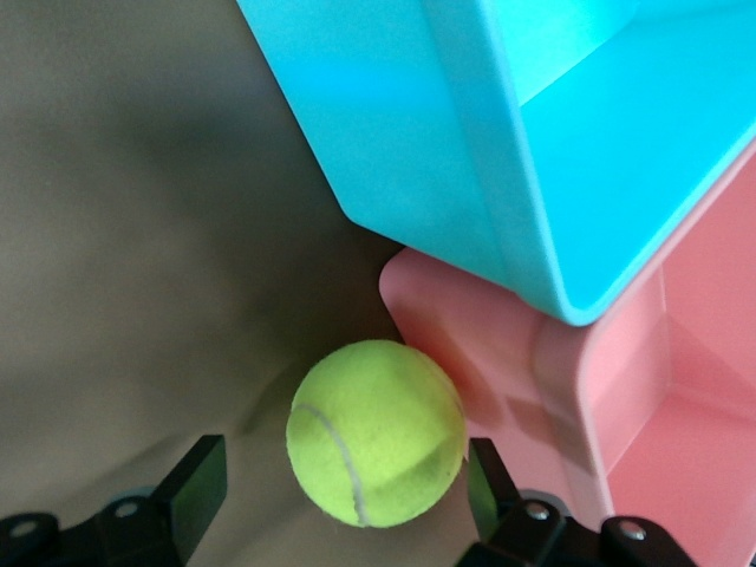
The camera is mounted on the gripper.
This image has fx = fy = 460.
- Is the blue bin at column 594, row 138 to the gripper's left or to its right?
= right
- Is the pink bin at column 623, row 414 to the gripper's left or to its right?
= right
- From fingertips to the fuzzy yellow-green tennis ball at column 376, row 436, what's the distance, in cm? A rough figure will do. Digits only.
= 2
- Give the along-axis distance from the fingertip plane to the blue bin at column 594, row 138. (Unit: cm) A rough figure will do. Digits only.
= 3
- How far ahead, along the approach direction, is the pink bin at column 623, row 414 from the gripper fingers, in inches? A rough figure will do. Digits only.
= 8
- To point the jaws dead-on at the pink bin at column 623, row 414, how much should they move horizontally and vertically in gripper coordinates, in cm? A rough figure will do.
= right 21 / down 7
